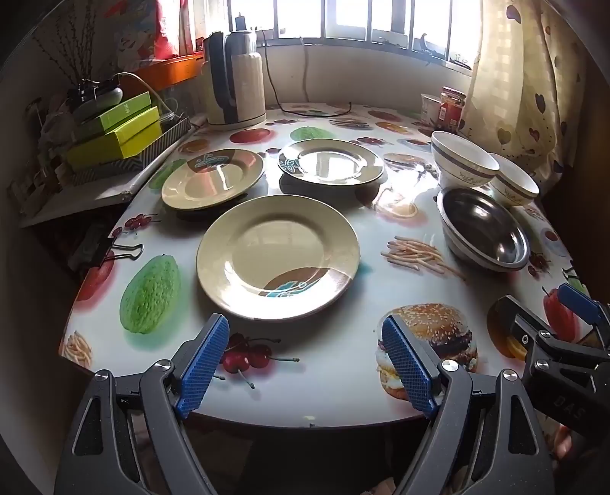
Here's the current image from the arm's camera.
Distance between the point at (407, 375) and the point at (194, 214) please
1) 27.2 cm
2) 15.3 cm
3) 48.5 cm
1) 27.2 cm

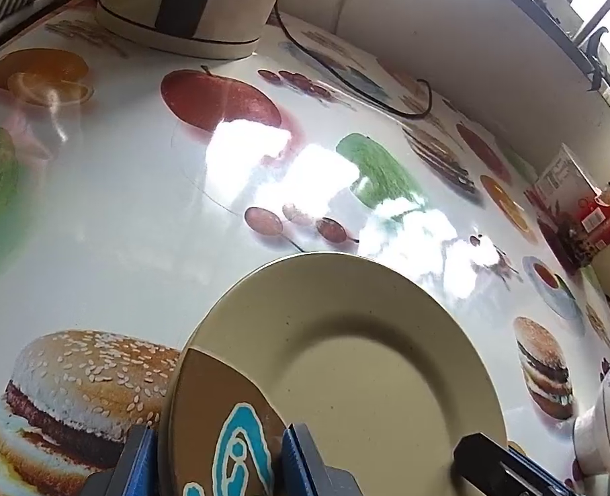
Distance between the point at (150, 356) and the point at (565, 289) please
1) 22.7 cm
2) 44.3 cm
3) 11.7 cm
2) 44.3 cm

